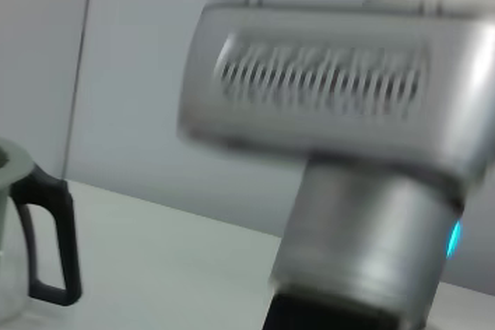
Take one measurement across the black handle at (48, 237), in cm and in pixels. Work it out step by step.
True span ≈ 10.7 cm
Endpoints: (35, 167), (62, 306)
Span in pixels = sqrt((62 - 35)^2 + (306 - 167)^2) = 142 px
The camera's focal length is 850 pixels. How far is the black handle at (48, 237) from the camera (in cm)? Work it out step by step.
Depth = focal length * true span / span in pixels = 850 * 10.7 / 142 = 64.0 cm
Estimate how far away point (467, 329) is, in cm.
76.4
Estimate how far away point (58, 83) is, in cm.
93.8
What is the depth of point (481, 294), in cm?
85.2
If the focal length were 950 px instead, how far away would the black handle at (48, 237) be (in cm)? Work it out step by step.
Depth = focal length * true span / span in pixels = 950 * 10.7 / 142 = 71.6 cm
